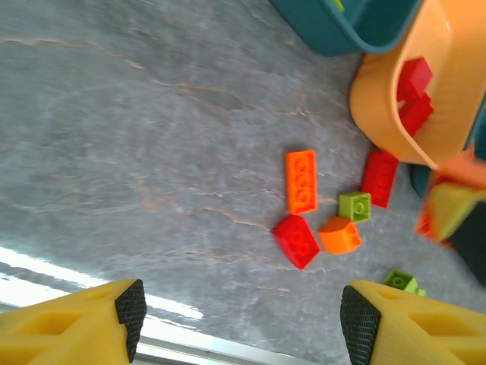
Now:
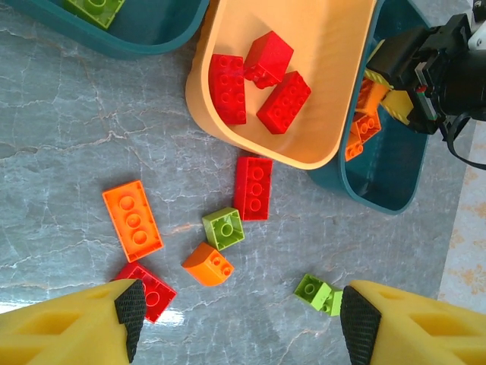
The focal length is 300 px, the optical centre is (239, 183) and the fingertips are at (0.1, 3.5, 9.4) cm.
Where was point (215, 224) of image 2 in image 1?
[354, 200]
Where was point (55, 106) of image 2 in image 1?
[271, 79]
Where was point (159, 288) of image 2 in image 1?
[311, 242]
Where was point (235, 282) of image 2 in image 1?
[346, 259]
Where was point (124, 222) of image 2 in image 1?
[295, 181]
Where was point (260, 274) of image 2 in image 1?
[363, 258]
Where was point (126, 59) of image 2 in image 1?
[324, 54]
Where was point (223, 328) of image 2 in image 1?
[330, 297]
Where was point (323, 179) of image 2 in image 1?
[421, 188]
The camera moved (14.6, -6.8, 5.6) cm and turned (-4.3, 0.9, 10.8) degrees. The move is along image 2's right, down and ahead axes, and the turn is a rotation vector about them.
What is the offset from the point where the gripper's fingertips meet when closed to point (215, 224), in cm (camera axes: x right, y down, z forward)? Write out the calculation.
Same point in image 1: (354, 200)
Lens distortion: small
With the camera's turn undone = (354, 200) rotated by (4.3, -0.9, -10.8) degrees = (348, 156)
Parallax in x = 348 - 215 = 133 px
Pixels from centre = 348 - 239 = 109 px
Depth = (focal length * move right - pixels from centre * move ahead) / parallax = (300 * 14.6 - 109 * 5.6) / 133 = (4380 - 610.4) / 133 = 3769.6 / 133 = 28.3 cm
Right of the camera = (x - centre x) * depth / focal length = (215 - 239) * 28.3 / 300 = -2.3 cm
Down from the camera = (y - centre y) * depth / focal length = (224 - 183) * 28.3 / 300 = 3.9 cm
Offset = (right, down, depth) - fingertips = (-2.3, 3.9, 28.3) - (0.1, 3.5, 9.4) = (-2.4, 0.4, 18.9) cm
Between the fingers? no
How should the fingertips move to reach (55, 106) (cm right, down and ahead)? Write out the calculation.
Same point in image 1: (271, 79)
Lens distortion: small
With the camera's turn undone = (271, 79) rotated by (4.3, -0.9, -10.8) degrees = (244, 49)
Parallax in x = 244 - 55 = 189 px
Pixels from centre = 244 - 239 = 5 px
Depth = (focal length * move right - pixels from centre * move ahead) / parallax = (300 * 14.6 - 5 * 5.6) / 189 = (4380 - 28) / 189 = 4352 / 189 = 23.0 cm
Right of the camera ≈ -14.3 cm
Down from the camera ≈ -5.9 cm
Offset = (right, down, depth) - fingertips = (-14.3, -5.9, 23.0) - (0.1, 3.5, 9.4) = (-14.4, -9.4, 13.6) cm
Between the fingers? no
